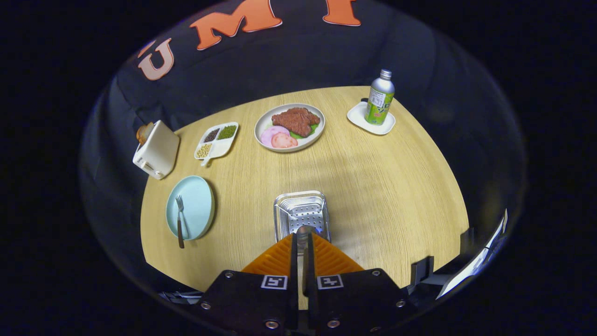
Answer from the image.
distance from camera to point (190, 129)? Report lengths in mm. 569 mm
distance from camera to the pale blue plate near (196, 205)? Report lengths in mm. 342 mm
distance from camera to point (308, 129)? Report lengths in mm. 390 mm
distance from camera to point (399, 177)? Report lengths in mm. 318 mm
